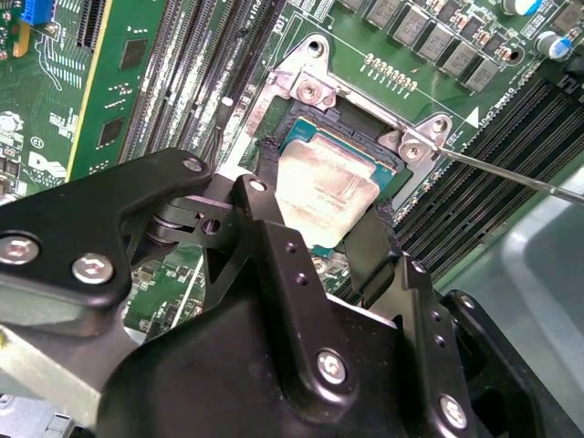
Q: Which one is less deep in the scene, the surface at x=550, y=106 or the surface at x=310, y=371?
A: The surface at x=310, y=371
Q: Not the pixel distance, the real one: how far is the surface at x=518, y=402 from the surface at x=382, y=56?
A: ~4 in
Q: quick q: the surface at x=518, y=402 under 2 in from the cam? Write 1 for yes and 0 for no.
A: 0
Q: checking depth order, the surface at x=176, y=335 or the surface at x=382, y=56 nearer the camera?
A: The surface at x=176, y=335
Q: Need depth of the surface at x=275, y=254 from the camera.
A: ~3 in
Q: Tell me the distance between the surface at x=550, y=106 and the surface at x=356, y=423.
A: ~5 in
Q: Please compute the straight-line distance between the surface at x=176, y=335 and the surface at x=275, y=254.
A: ~1 in
